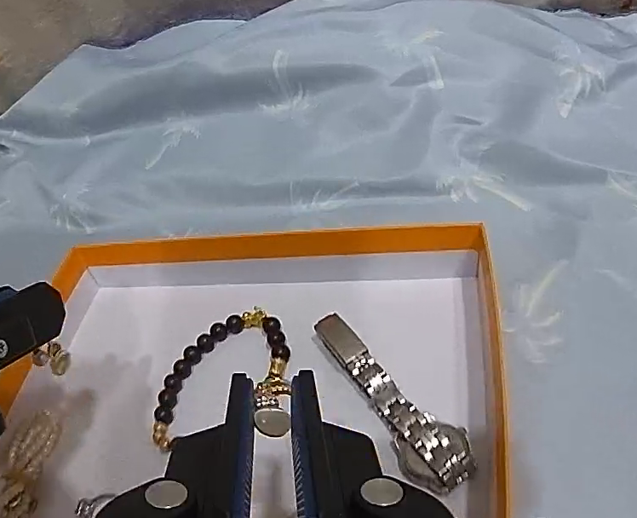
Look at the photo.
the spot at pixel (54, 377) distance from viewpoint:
0.233 metres
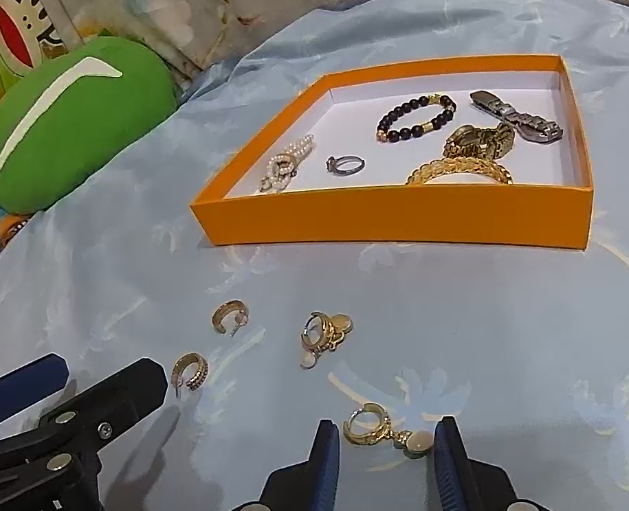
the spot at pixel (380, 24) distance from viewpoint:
0.433 metres
